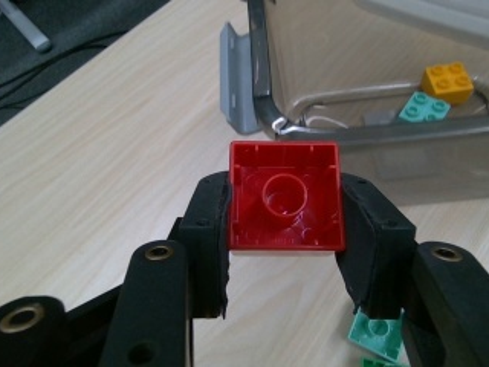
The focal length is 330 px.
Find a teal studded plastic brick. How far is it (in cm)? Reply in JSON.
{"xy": [425, 109], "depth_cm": 28.2}
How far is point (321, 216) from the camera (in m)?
0.10
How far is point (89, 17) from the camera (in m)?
1.50
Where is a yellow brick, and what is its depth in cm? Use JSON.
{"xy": [445, 83], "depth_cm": 29.1}
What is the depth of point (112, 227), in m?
0.29
